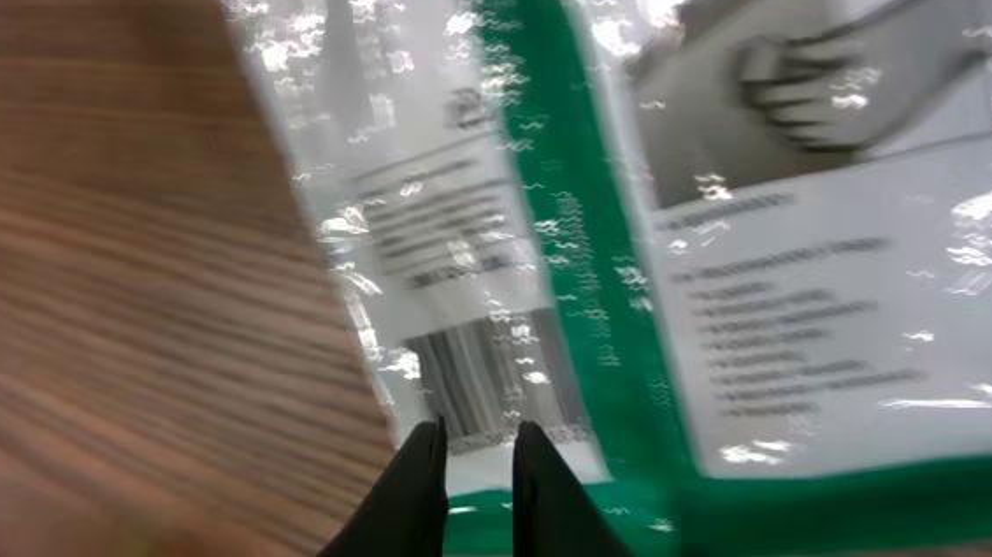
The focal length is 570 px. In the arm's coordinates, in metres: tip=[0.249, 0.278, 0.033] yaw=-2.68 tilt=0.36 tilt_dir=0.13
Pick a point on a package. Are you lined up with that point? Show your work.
Package: pixel (443, 146)
Going straight down, the gripper lands at: (541, 335)
Gap right in the image ~ -0.025 m
Gap up in the image ~ 0.042 m
Image right, in the arm's axes = (cos(yaw), sin(yaw)) = (cos(-2.68), sin(-2.68)) = (-0.895, -0.445)
Image up, in the arm's axes = (-sin(yaw), cos(yaw)) = (0.445, -0.895)
Move = gap right * image right + gap up * image up = -0.025 * (-0.895, -0.445) + 0.042 * (0.445, -0.895) = (0.041, -0.026) m
Goal = tip + move = (0.249, 0.278) + (0.041, -0.026) = (0.290, 0.252) m
Length of the move = sqrt(0.041**2 + (-0.026)**2) = 0.049 m
Lined up (within 0.02 m)? 0.049 >= 0.02, so no
